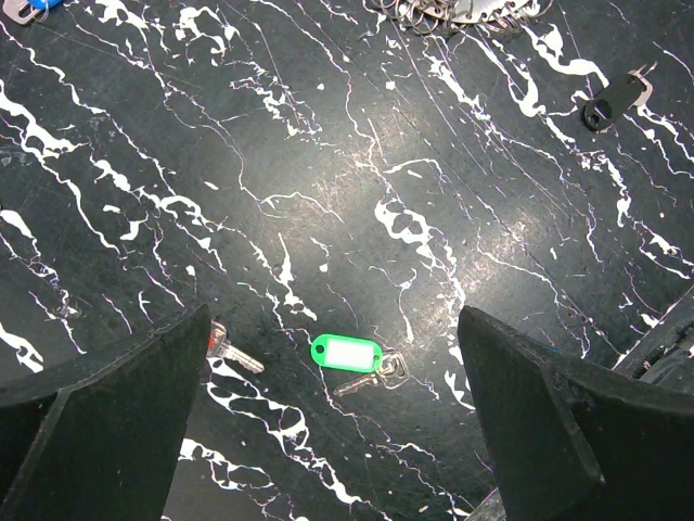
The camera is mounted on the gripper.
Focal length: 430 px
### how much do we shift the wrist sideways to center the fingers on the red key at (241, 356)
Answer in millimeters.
Left: 65 mm.

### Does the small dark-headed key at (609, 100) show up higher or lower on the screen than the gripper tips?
Higher.

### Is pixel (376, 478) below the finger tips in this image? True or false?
True.

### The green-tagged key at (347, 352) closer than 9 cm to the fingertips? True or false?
False.

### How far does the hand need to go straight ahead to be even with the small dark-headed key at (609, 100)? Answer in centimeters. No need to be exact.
20 cm.

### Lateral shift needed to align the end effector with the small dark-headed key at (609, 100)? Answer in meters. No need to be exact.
Right: 0.20 m.

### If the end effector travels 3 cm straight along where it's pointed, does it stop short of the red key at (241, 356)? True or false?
True.

